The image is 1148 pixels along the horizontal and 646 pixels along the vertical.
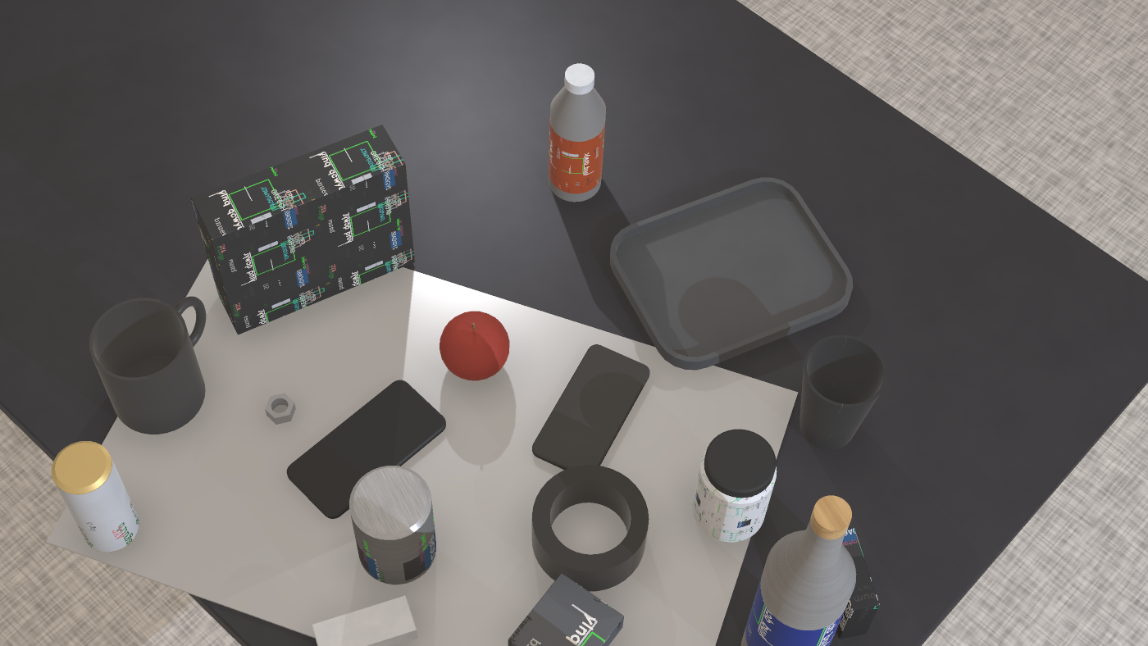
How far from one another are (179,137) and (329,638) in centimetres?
63.0

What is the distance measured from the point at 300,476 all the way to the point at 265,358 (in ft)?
0.48

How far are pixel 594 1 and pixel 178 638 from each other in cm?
106.1

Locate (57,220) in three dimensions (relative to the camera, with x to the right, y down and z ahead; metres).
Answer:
(-0.552, -0.110, 1.795)

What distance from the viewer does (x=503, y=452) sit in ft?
5.45

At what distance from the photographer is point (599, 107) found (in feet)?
5.65

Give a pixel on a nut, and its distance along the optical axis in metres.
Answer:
[277, 402], 1.676 metres

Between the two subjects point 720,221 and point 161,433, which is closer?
point 161,433

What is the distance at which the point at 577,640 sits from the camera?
1.53 m

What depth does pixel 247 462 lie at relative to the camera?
5.404 ft

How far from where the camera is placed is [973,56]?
9.621 feet

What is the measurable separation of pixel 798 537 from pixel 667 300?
439 millimetres

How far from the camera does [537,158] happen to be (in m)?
1.86

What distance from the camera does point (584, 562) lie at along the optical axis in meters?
1.55

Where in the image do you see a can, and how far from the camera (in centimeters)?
[394,524], 149.7 centimeters

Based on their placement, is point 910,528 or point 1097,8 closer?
point 910,528

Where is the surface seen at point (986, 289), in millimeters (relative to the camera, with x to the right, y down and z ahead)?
(437, -35, 1781)

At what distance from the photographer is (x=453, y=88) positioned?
1905 mm
